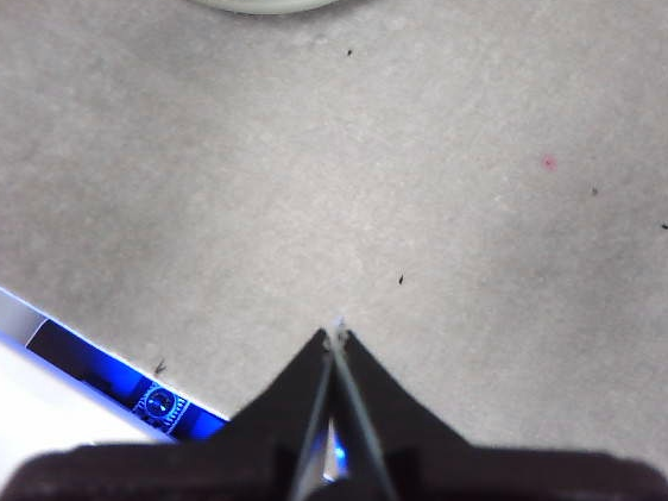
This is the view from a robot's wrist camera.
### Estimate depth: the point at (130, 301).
346 millimetres

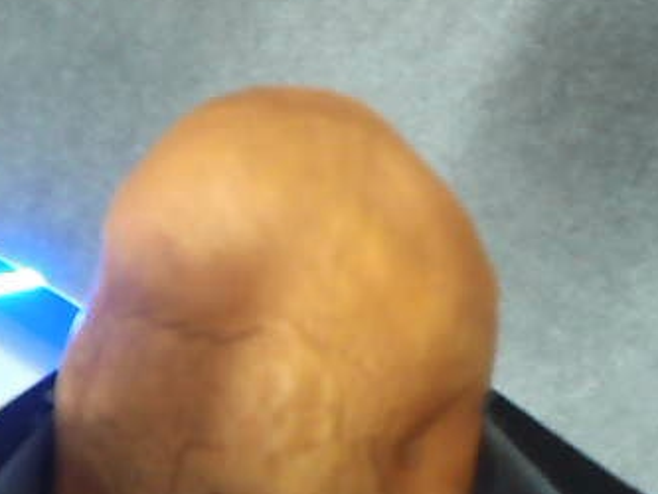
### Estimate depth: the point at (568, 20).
251 millimetres

